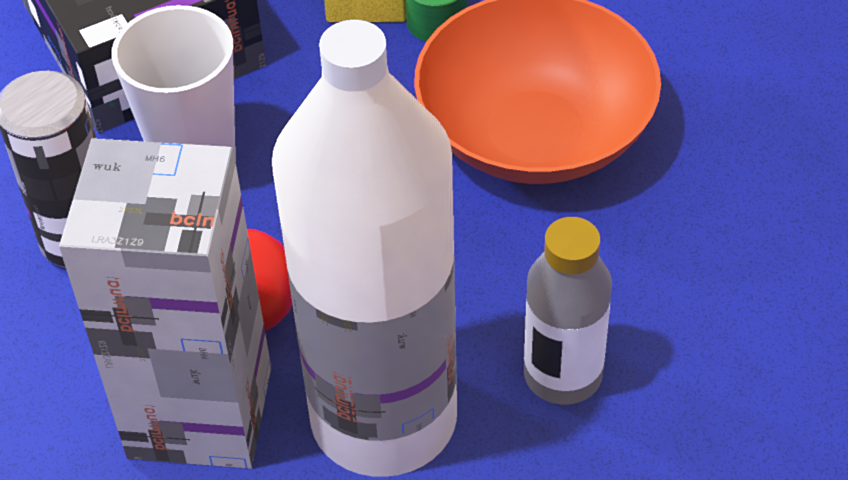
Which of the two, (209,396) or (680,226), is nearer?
(209,396)

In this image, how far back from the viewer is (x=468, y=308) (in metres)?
1.05

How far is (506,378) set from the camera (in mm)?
1022

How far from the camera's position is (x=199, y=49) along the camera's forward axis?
1.08 m

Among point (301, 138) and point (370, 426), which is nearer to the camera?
point (301, 138)

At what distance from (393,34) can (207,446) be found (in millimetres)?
368

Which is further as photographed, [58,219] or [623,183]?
[623,183]

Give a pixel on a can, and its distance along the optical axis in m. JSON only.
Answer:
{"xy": [46, 149], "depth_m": 0.988}

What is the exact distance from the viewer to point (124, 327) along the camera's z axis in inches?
34.81

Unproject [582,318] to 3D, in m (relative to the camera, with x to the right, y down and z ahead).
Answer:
(0.088, 0.044, 0.941)

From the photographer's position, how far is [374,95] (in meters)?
0.77

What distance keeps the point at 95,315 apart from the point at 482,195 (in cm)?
32.1

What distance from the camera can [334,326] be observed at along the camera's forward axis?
870mm

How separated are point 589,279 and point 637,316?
0.13 metres

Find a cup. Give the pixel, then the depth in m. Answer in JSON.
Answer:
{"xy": [176, 62], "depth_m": 1.094}

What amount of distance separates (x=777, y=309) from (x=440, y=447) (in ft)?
0.76

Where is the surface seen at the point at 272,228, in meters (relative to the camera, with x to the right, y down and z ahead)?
(-0.098, -0.007, 1.099)

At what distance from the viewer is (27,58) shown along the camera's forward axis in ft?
3.94

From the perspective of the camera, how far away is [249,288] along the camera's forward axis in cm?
94.3
